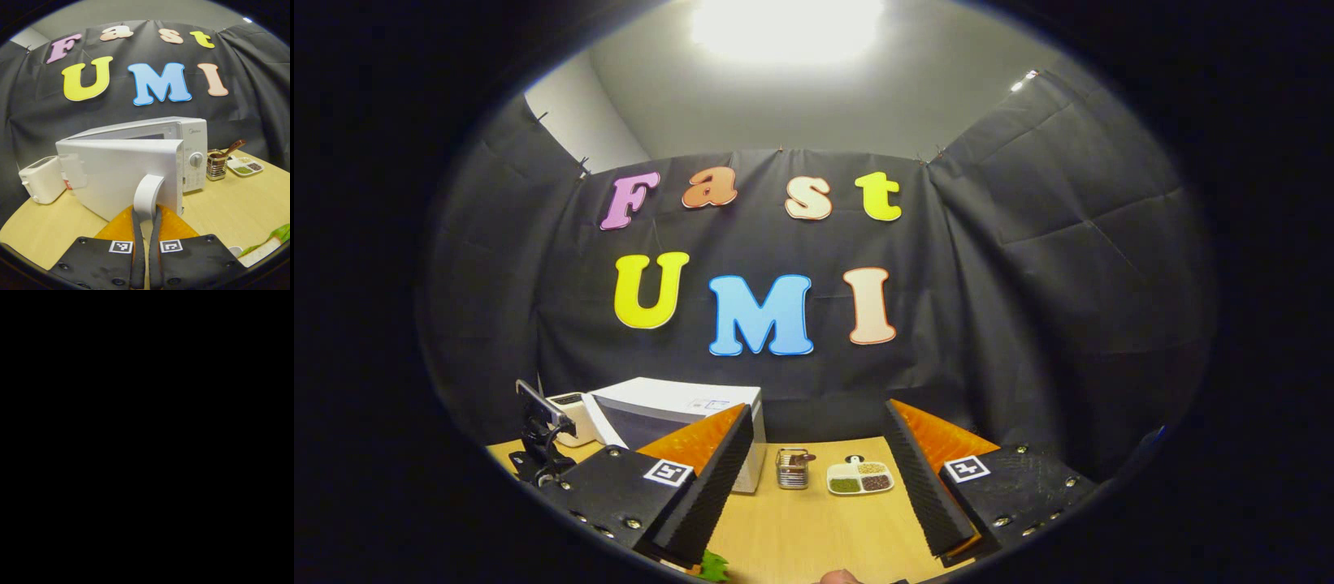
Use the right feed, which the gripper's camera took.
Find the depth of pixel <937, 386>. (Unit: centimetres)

Roughly 78.5 cm.

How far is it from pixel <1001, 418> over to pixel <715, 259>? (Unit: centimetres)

Roughly 112.4 cm.

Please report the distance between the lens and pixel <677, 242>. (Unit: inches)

33.1 in.

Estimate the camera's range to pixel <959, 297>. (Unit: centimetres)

83.4 cm from the camera.

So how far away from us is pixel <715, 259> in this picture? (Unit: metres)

I'd estimate 0.848 m.

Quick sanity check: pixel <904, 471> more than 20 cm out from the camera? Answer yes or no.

No

